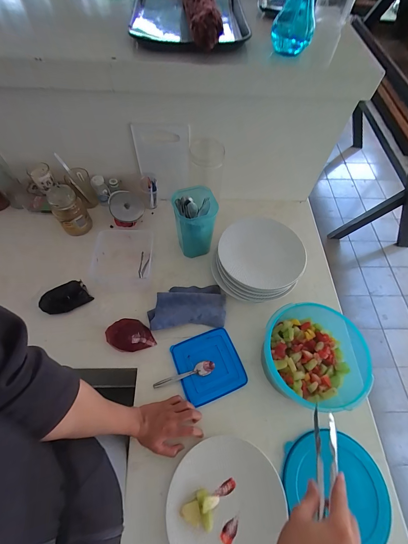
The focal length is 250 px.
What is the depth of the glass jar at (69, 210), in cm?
67.9
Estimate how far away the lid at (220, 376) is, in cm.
55.6
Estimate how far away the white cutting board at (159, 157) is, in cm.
70.6
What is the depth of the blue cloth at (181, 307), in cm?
61.3
